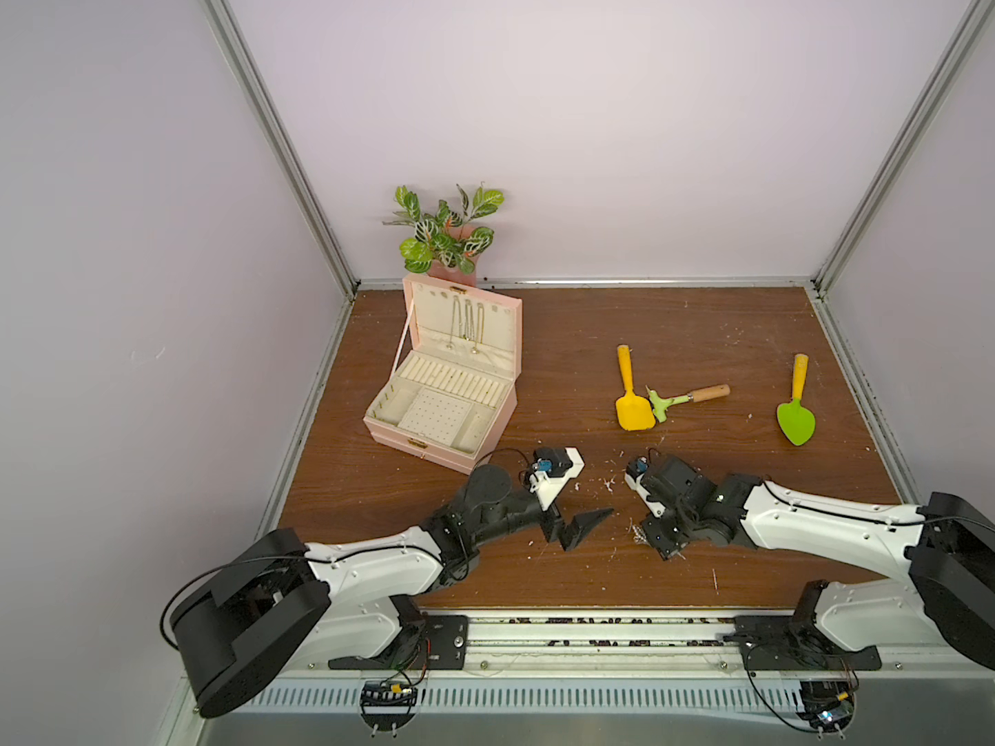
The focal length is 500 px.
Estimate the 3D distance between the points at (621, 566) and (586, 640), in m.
0.121
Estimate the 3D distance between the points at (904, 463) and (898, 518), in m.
0.630
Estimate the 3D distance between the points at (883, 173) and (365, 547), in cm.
112.2
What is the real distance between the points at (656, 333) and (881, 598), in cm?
66.8
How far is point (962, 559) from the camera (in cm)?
47.8
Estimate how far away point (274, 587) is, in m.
0.485
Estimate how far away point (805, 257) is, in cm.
122.2
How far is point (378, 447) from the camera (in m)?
0.962
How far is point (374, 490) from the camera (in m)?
0.913
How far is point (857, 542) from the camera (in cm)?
48.6
